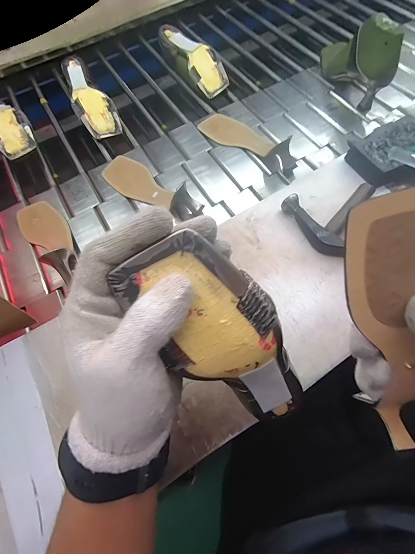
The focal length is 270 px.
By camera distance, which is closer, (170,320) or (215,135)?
(170,320)

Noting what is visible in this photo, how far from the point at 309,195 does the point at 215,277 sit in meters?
0.338

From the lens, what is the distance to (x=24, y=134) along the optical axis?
543 millimetres

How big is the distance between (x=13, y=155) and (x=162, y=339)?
0.586 m

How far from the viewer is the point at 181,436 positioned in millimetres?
311

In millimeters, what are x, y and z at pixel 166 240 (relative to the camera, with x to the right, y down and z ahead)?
(-25, -22, 163)

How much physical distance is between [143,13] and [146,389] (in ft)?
3.148

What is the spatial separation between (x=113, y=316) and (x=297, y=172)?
49.2 cm

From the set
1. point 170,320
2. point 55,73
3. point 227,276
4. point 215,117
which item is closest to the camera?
point 170,320

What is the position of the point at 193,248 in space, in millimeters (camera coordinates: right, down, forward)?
(-8, -17, 165)

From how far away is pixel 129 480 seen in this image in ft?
0.600

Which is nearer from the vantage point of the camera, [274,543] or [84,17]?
[274,543]

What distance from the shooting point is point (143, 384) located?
146 millimetres

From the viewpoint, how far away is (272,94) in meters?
0.633

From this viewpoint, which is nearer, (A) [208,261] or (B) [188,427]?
(A) [208,261]

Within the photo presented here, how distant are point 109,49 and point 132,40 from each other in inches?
2.79

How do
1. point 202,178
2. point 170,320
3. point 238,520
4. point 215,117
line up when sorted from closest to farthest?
point 170,320, point 238,520, point 202,178, point 215,117

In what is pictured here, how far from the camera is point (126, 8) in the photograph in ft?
2.389

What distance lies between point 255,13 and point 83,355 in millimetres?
1054

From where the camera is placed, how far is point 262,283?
0.381 m

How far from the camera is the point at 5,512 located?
0.292m

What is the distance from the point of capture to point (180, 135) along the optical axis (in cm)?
59.6

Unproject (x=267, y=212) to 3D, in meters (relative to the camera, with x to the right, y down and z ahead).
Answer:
(0.095, -0.101, 0.432)
